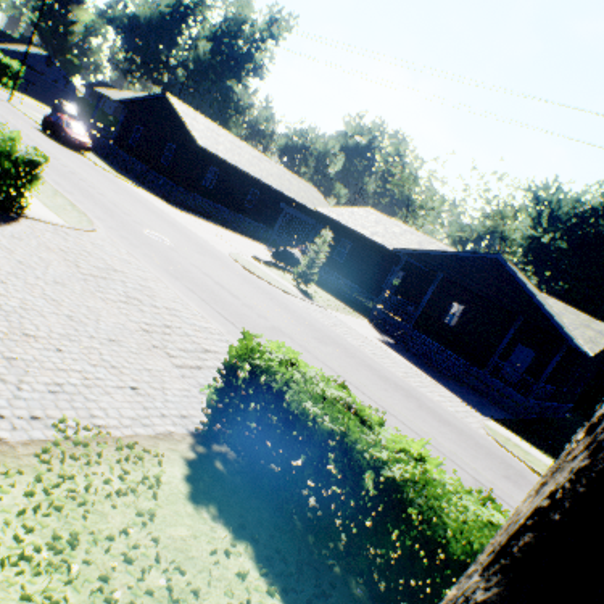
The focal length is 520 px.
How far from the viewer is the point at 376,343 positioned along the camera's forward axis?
25.2 meters

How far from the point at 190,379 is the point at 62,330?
8.10ft

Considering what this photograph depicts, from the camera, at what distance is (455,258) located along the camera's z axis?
28.9 m

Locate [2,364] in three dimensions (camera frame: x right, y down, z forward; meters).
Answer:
(-4.22, 0.90, 7.14)

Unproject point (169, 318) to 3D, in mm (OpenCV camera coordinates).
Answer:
(-3251, 432, 12632)

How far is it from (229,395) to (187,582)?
3.17 m

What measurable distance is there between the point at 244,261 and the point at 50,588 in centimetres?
2398

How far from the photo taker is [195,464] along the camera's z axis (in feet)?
23.6

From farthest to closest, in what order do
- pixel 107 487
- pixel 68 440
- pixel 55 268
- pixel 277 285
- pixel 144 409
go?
pixel 277 285 → pixel 55 268 → pixel 144 409 → pixel 68 440 → pixel 107 487

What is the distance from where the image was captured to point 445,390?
2284cm

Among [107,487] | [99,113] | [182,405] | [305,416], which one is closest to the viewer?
[107,487]

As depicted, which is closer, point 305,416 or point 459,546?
point 459,546

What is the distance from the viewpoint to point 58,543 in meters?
4.73

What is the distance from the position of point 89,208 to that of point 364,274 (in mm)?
21532

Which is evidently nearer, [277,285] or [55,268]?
[55,268]

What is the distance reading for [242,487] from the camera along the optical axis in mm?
7259

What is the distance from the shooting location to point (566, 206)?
151 feet

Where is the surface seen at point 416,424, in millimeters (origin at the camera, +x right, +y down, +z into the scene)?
(3402, 3684, 15136)

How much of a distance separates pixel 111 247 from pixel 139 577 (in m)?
13.2

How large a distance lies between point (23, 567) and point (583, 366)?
33.8m

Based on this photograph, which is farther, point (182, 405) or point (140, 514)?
point (182, 405)

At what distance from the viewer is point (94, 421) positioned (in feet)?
22.8

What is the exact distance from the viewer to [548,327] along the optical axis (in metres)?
25.5
